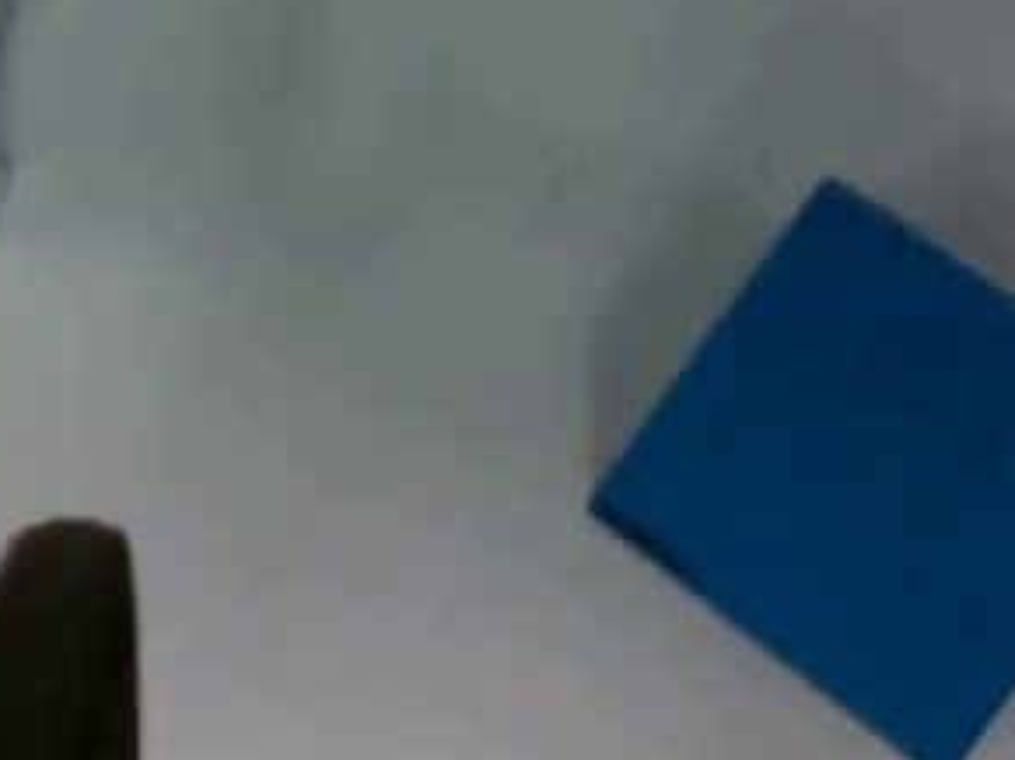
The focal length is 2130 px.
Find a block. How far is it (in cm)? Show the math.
Pixel: (887, 474)
Edge pixels: (761, 643), (1013, 297)
Apparent size = √((1013 - 761)² + (643 - 297)²) = 428 px
True size ≈ 5.0 cm
Distance = focal length × true size / apparent size = 2130 × 5.0 / 428 = 24.9 cm
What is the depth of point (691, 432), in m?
0.253
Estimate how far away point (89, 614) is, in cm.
10.1
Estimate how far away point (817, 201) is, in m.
0.260
